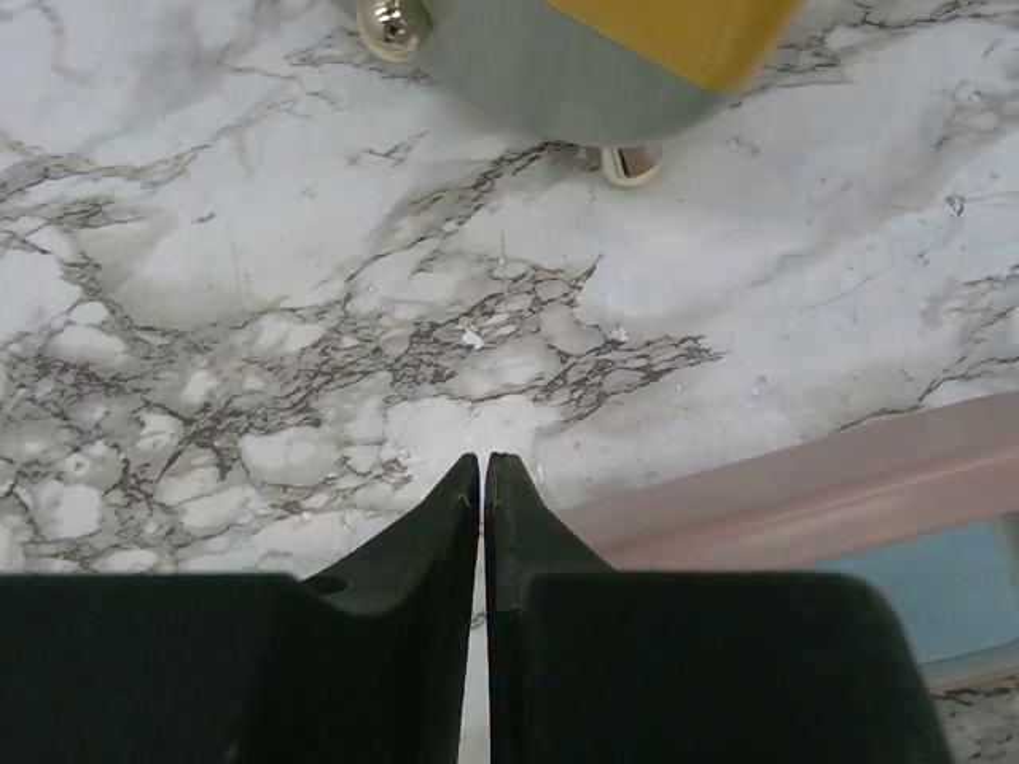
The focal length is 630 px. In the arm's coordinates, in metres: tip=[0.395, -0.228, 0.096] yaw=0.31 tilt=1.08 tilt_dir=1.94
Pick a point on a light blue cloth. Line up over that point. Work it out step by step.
Light blue cloth: pixel (946, 580)
Spot straight below the gripper: (519, 485)
Error right in the picture ≈ 0.144 m
Error up in the picture ≈ -0.033 m
Picture right, in the arm's axes = (cos(yaw), sin(yaw)) = (cos(0.31), sin(0.31)) = (0.952, 0.305)
Picture up, in the arm's axes = (-sin(yaw), cos(yaw)) = (-0.305, 0.952)
Move = error right * picture right + error up * picture up = 0.144 * (0.952, 0.305) + (-0.033) * (-0.305, 0.952) = (0.147, 0.013) m
New position = tip + move = (0.395, -0.228) + (0.147, 0.013) = (0.542, -0.215) m
Distance to move = sqrt(0.147^2 + 0.013^2) = 0.148 m
Lined up to begin with (within 0.02 m)? 0.148 >= 0.02, so no
